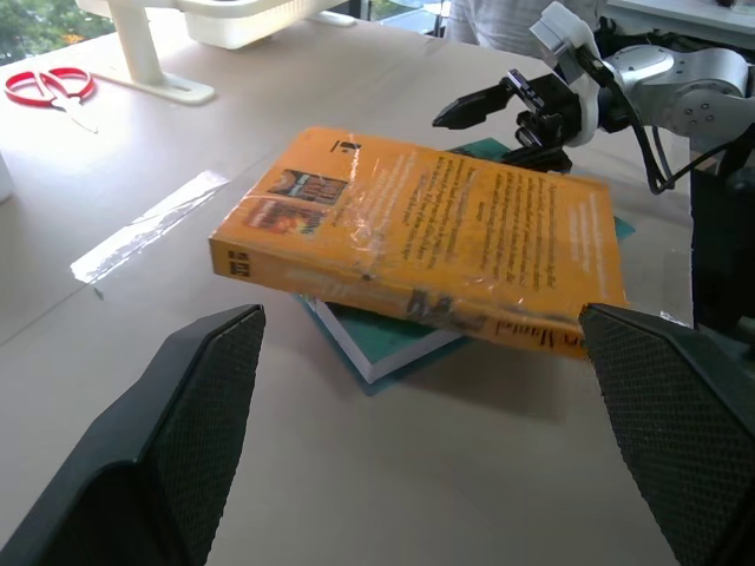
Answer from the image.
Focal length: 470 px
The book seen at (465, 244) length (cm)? 22.5 cm
